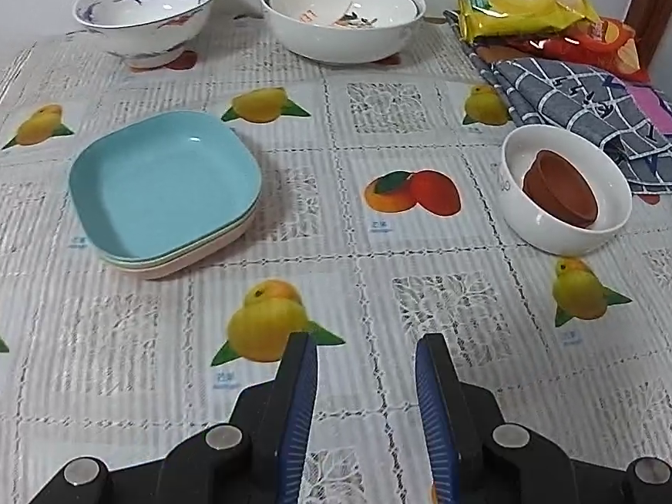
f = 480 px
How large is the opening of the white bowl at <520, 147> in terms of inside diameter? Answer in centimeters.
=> 11.5
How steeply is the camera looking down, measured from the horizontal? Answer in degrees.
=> 53
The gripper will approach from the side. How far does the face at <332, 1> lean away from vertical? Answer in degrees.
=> 39
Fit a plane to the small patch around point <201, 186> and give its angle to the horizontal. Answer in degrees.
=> 6
